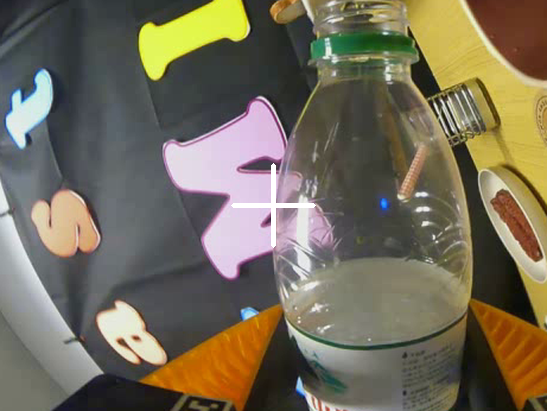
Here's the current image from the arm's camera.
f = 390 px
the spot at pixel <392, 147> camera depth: 3.8 in
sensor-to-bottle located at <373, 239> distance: 3.8 in
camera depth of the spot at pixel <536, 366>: 3.2 in
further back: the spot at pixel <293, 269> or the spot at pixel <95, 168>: the spot at pixel <95, 168>
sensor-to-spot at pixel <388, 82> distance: 3.9 in
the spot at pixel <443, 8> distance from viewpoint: 15.5 in
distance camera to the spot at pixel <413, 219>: 3.8 in
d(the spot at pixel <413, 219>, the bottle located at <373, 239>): 0.5 in
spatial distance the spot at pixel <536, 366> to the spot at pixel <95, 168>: 39.9 in
